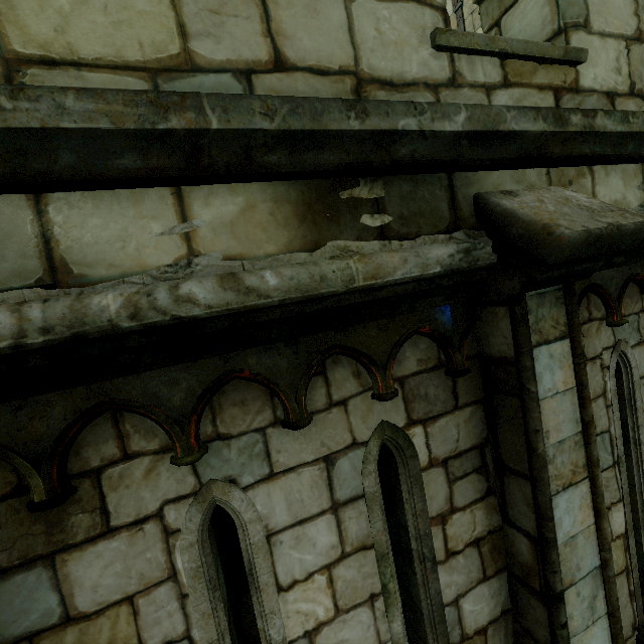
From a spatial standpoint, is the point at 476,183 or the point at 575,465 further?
the point at 575,465

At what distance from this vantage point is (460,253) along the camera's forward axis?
174 centimetres

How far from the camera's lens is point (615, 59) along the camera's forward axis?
88.4 inches

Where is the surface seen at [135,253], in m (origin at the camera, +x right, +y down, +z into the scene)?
(-0.72, -0.27, 1.25)

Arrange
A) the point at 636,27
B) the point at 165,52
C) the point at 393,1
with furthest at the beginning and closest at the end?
the point at 636,27, the point at 393,1, the point at 165,52

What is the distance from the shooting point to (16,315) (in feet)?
3.61

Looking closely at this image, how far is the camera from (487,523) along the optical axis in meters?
2.15

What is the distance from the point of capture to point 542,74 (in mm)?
1991

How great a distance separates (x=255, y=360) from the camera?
5.22 feet

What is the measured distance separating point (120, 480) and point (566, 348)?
2.53 metres

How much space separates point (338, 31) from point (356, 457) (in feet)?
7.12

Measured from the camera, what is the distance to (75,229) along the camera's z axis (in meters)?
1.18

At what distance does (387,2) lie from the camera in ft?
5.34

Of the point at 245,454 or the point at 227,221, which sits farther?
the point at 245,454

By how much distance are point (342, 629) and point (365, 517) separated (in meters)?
0.61

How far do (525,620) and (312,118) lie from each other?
128 inches

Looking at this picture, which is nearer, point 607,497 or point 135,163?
point 135,163

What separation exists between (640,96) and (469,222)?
6.40ft

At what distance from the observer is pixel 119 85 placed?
1.22 metres

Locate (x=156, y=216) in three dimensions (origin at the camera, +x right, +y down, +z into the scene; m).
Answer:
(-0.65, -0.42, 1.27)

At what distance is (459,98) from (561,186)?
91cm

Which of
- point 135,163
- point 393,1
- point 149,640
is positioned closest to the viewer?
point 135,163

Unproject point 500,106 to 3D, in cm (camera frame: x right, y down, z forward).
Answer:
(94, -114, 169)
